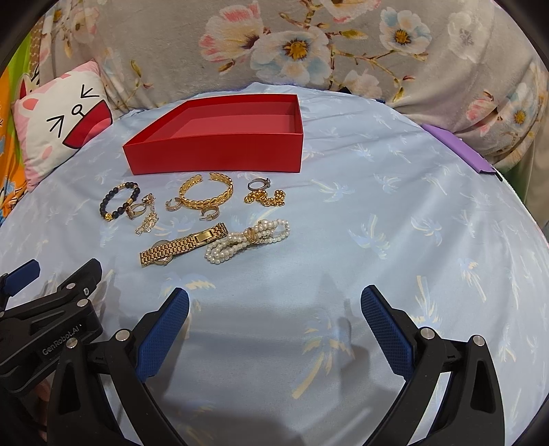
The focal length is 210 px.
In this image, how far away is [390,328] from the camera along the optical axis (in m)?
0.075

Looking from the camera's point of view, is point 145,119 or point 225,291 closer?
point 225,291

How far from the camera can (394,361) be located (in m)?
0.066

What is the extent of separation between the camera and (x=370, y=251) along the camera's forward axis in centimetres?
16.6

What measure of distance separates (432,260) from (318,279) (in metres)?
0.115

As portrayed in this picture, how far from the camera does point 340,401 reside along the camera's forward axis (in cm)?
8.9

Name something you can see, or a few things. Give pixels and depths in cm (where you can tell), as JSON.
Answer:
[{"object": "floral blanket", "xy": [309, 48]}, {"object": "red box", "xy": [220, 154], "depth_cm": 23.2}]

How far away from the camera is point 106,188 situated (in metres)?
0.235

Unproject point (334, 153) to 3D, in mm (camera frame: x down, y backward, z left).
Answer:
(-113, -288, -85)

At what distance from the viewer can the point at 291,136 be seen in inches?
8.35

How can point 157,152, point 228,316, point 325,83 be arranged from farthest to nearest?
1. point 325,83
2. point 157,152
3. point 228,316

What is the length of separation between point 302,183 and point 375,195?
8.6 centimetres

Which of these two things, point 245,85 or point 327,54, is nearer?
point 327,54

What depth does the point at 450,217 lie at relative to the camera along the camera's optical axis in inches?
7.90

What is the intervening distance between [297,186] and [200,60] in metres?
0.534

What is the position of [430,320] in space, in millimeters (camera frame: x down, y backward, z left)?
(67, -118, -116)

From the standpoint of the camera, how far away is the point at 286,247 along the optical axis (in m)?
0.170

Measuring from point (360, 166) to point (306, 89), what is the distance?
1.213 feet
